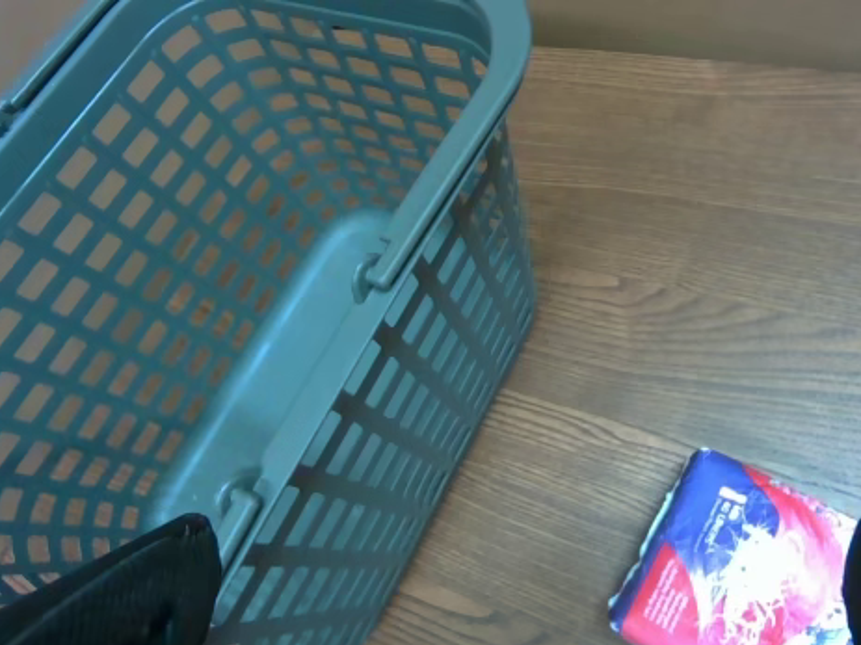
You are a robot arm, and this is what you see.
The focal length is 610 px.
Tell me the end-effector-frame translation to the blue-and-red packet. [centimetres]
right 12.4 / down 22.8 / forward 18.2
